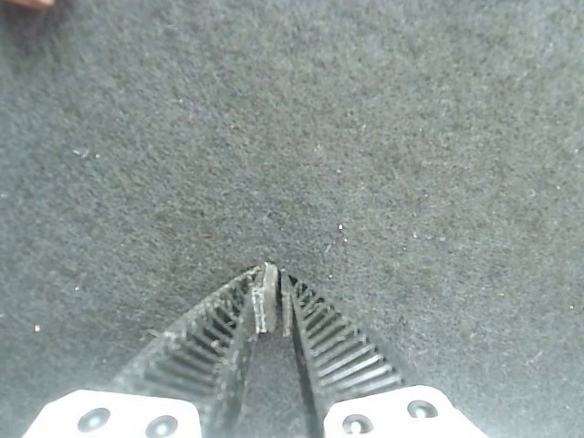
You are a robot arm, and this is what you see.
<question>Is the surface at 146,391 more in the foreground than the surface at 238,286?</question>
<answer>Yes.</answer>
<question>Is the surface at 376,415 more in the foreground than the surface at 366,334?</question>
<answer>Yes.</answer>
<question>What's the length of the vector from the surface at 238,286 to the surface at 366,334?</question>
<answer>About 0.039m.</answer>
